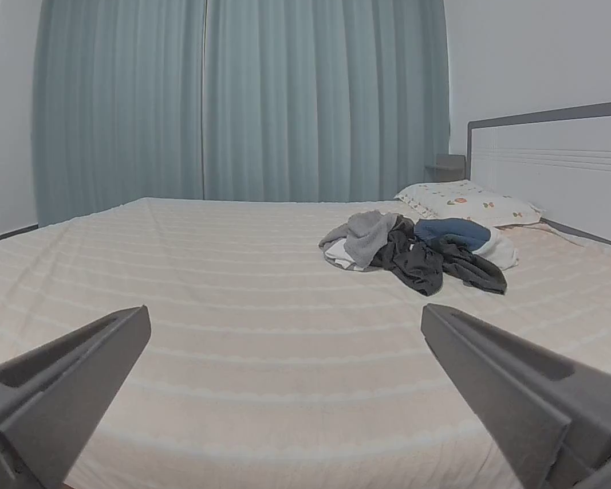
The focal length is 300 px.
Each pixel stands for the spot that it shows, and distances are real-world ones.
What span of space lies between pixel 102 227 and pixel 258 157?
1112 mm

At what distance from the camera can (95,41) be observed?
1.57m

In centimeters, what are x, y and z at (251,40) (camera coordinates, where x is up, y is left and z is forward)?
(131.7, 34.6, 162.0)

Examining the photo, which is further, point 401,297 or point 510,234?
point 510,234

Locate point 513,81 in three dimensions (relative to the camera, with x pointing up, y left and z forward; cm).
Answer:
(69.5, -100.3, 108.9)

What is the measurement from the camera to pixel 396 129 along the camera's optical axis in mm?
1846

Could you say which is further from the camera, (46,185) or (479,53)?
(46,185)

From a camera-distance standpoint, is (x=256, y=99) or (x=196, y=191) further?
(x=196, y=191)

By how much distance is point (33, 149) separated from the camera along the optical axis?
1.82 metres

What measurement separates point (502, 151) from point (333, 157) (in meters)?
1.01

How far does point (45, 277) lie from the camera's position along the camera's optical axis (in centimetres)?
58.6

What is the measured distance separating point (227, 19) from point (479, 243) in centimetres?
196.8

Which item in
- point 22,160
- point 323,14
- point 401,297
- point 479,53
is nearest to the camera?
point 401,297

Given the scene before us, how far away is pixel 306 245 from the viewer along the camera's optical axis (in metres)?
0.95

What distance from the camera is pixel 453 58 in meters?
1.59

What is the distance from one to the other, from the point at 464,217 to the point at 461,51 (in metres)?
1.22

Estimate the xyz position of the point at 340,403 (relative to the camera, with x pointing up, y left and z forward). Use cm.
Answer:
(-20.5, -4.6, 37.5)

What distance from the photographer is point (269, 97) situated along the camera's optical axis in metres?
1.75

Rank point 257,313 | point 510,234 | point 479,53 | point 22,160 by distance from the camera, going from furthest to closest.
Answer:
point 22,160
point 479,53
point 510,234
point 257,313

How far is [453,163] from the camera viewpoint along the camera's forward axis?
1748mm

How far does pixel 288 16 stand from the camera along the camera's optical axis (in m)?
1.57

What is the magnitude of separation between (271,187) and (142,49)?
1389mm

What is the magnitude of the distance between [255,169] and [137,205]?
790mm
